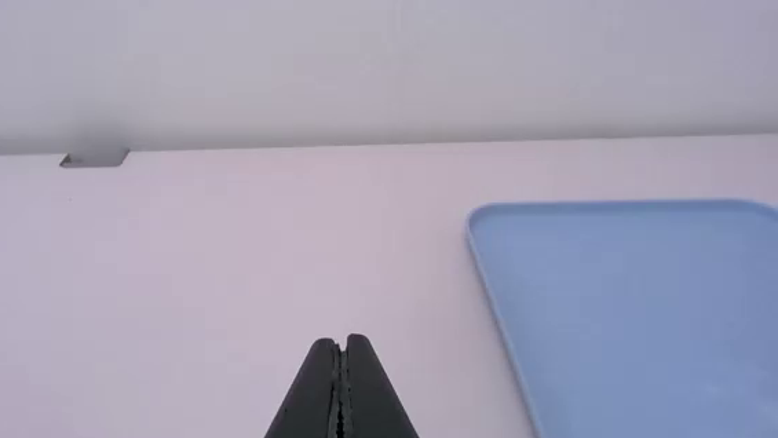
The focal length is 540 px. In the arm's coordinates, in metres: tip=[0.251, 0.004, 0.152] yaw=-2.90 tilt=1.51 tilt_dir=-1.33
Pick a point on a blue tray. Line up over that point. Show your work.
Blue tray: at (635, 309)
Spot straight below the gripper: below the picture
Error right in the picture ≈ 0.200 m
Error up in the picture ≈ 0.208 m
Picture right, in the arm's axes = (cos(yaw), sin(yaw)) = (cos(-2.90), sin(-2.90)) = (-0.971, -0.239)
Picture up, in the arm's axes = (-sin(yaw), cos(yaw)) = (0.239, -0.971)
Move = error right × picture right + error up × picture up = 0.200 × (-0.971, -0.239) + 0.208 × (0.239, -0.971) = (-0.144, -0.250) m
Target = tip + move = (0.251, 0.004) + (-0.144, -0.250) = (0.107, -0.246) m
Distance to move = √((-0.144)² + (-0.250)²) = 0.289 m
Lined up to begin with (within 0.02 m)? 0.289 ≥ 0.02, so no
